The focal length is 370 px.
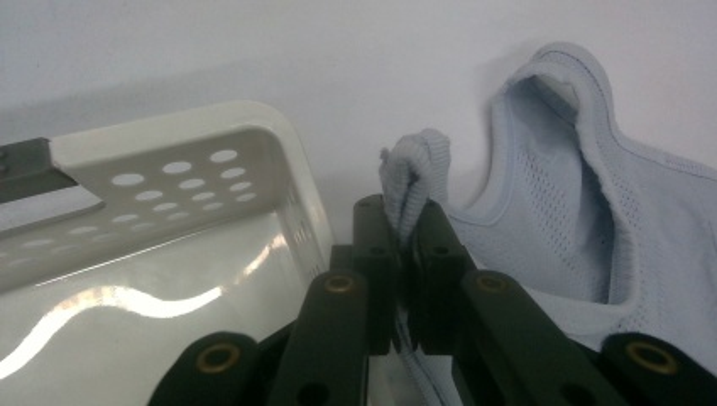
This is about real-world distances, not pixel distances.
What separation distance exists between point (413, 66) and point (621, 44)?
15.5 centimetres

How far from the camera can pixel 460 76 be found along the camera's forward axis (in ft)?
0.731

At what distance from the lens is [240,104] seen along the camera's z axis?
10.9 cm

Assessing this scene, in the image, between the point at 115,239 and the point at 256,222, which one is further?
the point at 256,222

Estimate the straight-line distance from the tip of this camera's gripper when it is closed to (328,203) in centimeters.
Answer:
8.4

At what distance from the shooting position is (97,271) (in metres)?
0.166

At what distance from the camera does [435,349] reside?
0.267 feet

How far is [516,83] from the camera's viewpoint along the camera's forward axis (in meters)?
0.211

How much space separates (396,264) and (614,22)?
275 mm

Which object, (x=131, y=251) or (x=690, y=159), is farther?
(x=690, y=159)

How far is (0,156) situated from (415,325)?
114 mm

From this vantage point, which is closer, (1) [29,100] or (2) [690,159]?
(1) [29,100]

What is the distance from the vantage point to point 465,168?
8.34 inches

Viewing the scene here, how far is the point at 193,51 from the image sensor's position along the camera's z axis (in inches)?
7.70

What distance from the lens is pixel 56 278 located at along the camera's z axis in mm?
162

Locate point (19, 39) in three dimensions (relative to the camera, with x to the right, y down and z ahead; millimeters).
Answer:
(-168, -81, 181)

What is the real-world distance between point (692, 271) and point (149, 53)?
0.333m

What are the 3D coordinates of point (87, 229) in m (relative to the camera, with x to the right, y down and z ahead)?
(-0.100, 0.010, 0.134)

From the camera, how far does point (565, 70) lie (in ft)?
0.668

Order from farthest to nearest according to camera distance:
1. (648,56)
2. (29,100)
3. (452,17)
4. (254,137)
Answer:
(648,56) → (452,17) → (29,100) → (254,137)

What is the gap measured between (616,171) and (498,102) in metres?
0.081

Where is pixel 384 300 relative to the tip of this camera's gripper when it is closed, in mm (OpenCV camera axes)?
(-4, 14, -32)

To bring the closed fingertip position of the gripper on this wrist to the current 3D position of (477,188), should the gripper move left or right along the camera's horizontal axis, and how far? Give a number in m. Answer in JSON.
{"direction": "right", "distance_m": 0.059}

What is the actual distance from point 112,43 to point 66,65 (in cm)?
2.4

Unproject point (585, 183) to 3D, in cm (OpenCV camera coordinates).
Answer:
(13.2, -1.1, 21.2)

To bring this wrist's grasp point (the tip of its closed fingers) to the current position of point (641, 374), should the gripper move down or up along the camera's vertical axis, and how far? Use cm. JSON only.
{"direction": "down", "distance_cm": 1.8}

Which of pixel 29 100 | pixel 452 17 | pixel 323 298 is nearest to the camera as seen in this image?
pixel 323 298
